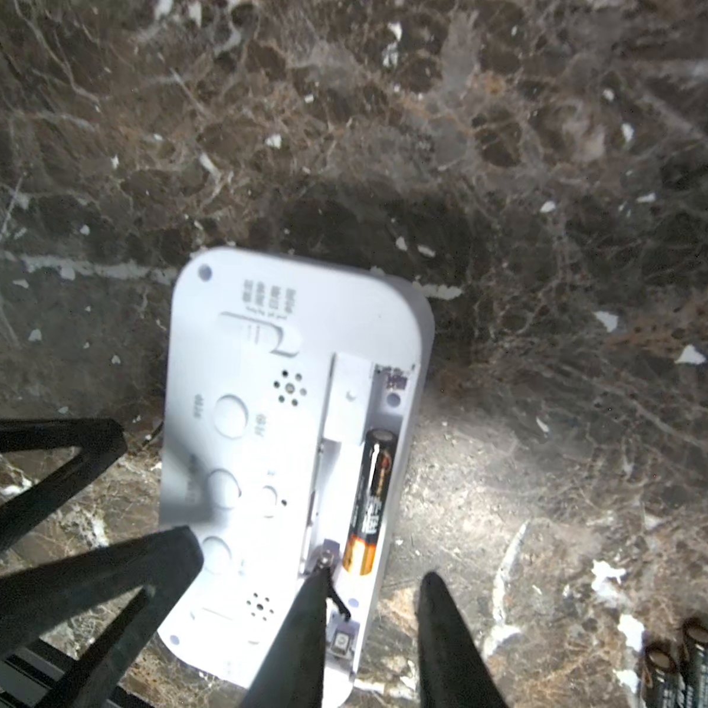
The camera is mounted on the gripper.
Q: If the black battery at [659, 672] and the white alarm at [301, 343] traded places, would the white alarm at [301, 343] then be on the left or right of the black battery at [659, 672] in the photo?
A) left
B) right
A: B
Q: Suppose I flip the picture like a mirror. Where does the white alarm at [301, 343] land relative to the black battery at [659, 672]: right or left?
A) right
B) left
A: A
